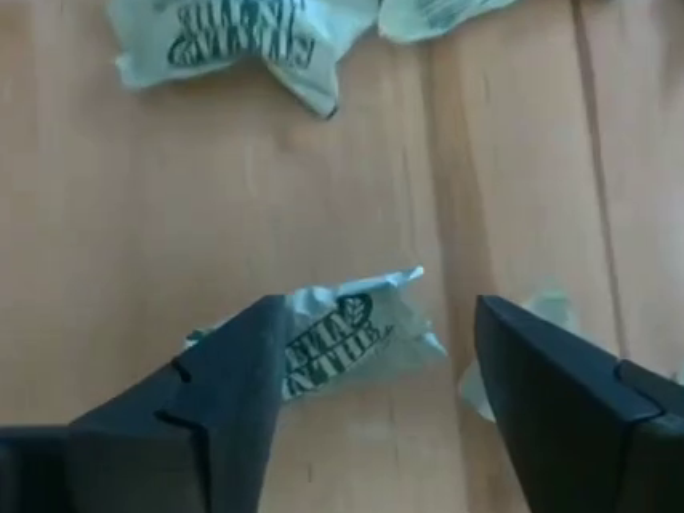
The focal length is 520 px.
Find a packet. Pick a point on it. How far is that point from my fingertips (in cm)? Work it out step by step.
Where the fingertips would meet: at (393, 326), depth ≈ 10.9 cm
Packet: at (202, 15), depth ≈ 10.6 cm
Forward = object depth - fingertip depth = 10.6 - 10.9 = -0.3 cm
Right of the fingertips ≈ -3.9 cm
Down from the fingertips ≈ -6.4 cm
Total distance = √(forward² + right² + down²) = √((-0.3)² + (-3.9)² + (-6.4)²) = 7.5 cm
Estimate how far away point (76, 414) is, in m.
0.107
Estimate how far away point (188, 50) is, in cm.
10.8
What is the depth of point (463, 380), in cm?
12.1
